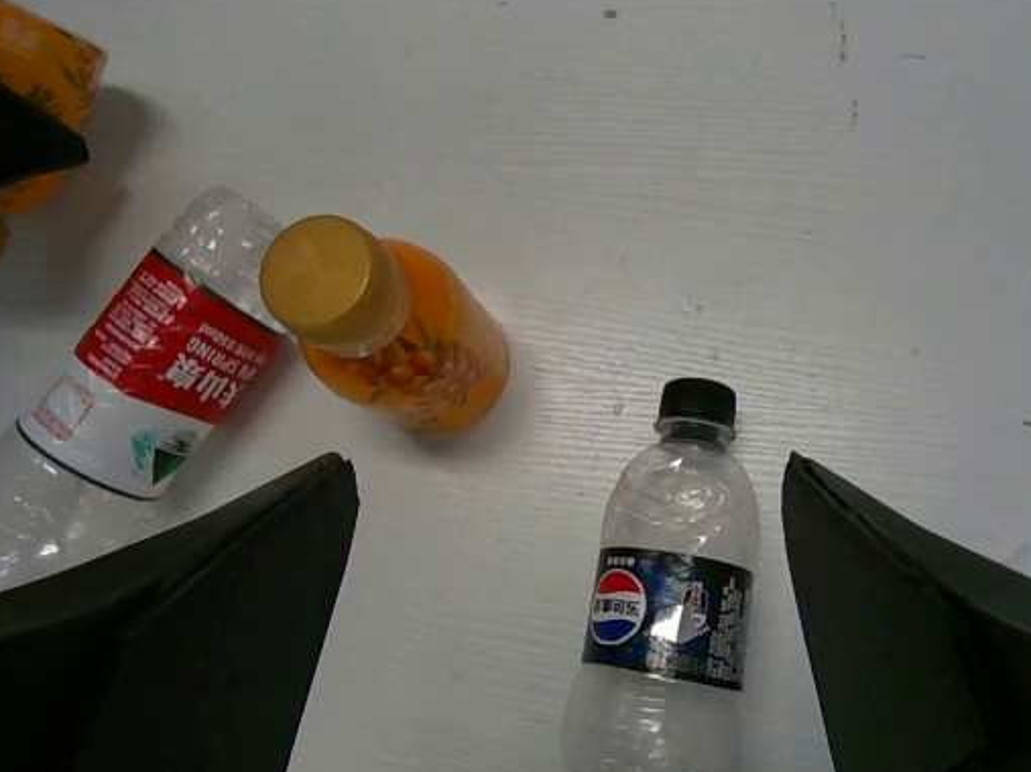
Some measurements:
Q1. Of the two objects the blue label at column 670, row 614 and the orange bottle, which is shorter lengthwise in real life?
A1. blue label

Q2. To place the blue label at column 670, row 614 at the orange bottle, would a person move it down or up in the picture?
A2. up

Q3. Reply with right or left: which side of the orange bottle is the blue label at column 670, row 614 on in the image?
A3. right

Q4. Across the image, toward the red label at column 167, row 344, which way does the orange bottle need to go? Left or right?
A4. left

